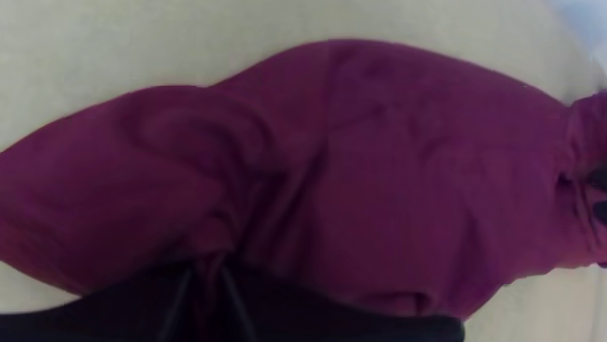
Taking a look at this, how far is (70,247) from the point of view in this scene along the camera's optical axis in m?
0.096

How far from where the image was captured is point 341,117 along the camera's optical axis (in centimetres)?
15.4

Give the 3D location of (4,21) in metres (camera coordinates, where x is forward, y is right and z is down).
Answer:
(0.096, -0.115, -0.063)

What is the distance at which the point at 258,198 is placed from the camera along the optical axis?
134mm

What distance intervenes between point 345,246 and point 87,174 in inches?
4.16

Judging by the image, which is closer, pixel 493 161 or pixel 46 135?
pixel 46 135

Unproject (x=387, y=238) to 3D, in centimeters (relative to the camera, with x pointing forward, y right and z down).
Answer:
(16.1, 4.0, 3.0)

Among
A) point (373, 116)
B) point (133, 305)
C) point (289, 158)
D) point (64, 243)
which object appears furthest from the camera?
point (373, 116)

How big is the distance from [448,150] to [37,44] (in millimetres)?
207

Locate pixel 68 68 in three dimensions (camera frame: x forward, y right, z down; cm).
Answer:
(10.9, -8.6, -4.0)

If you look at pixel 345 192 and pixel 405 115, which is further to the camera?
pixel 405 115

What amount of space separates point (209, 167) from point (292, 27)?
8.2 centimetres

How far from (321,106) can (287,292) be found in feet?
0.308

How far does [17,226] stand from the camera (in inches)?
3.49

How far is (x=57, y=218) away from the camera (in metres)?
0.095

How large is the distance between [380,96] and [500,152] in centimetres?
11.5

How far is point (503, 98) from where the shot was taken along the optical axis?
23.6 cm

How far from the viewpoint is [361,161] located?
0.521 ft

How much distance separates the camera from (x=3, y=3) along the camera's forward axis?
9.6 cm

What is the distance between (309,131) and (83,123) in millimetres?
86

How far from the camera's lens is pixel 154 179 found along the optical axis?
0.355 ft

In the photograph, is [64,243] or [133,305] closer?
[133,305]

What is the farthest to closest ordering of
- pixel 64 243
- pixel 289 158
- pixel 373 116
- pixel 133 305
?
1. pixel 373 116
2. pixel 289 158
3. pixel 64 243
4. pixel 133 305
